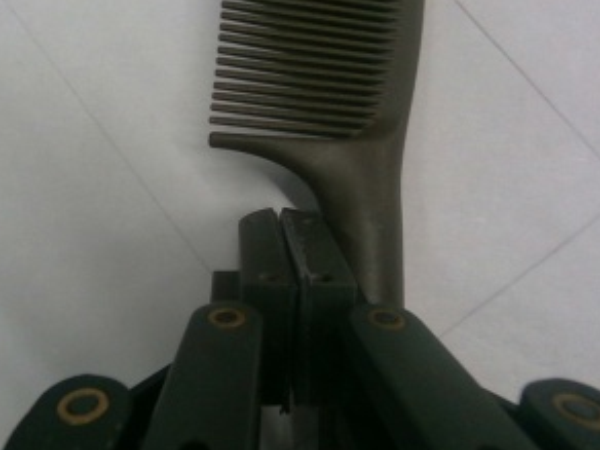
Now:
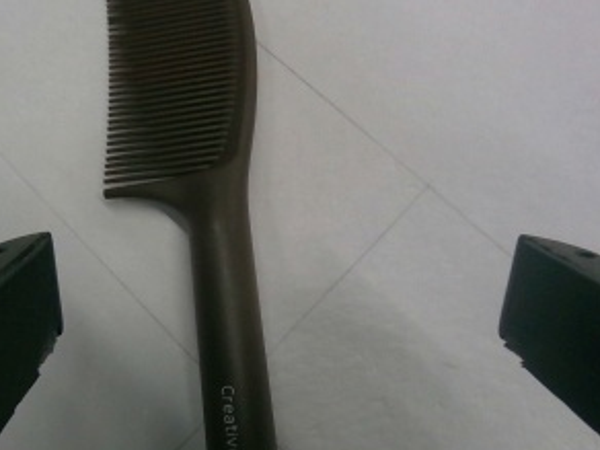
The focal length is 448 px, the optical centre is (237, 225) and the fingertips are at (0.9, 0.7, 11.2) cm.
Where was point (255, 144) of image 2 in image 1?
[412, 112]
